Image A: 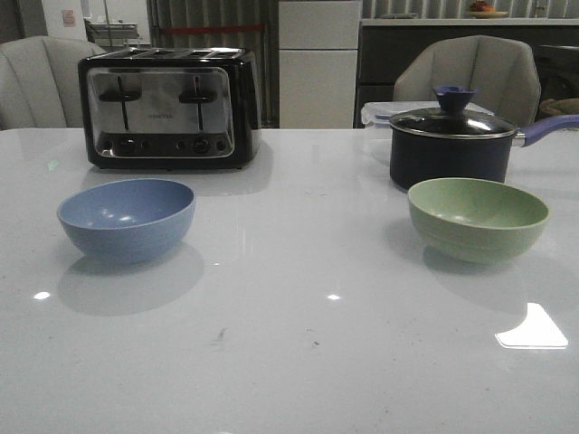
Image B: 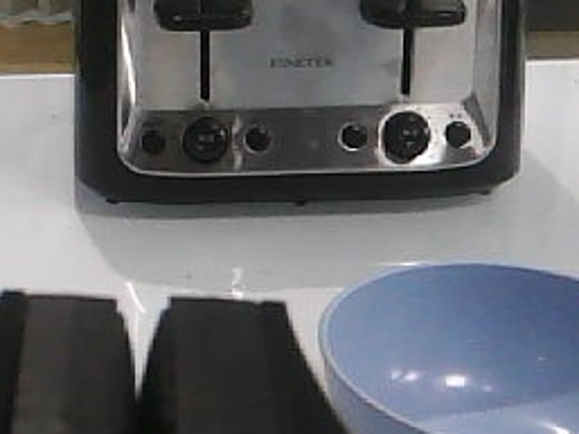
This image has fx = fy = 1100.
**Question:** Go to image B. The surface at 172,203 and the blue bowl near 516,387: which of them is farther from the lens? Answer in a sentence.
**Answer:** The surface at 172,203 is more distant.

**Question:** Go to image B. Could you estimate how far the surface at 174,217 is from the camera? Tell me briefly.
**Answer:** Somewhere near 25.4 inches.

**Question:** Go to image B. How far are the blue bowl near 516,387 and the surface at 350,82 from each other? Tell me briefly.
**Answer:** About 9.0 inches, straight-line.

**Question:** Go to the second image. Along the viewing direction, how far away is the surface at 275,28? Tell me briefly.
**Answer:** Somewhere near 24.3 inches.

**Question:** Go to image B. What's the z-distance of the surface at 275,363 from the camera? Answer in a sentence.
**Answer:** I'd estimate 4.1 inches.

